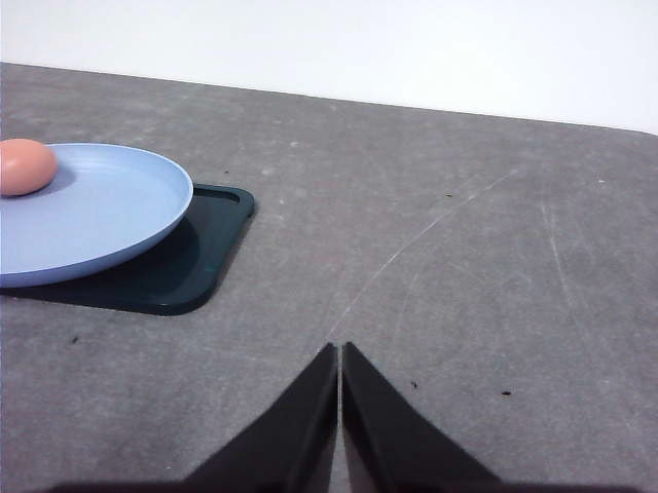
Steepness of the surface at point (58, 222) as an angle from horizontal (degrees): 1°
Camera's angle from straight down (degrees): 56°
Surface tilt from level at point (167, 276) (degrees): 2°
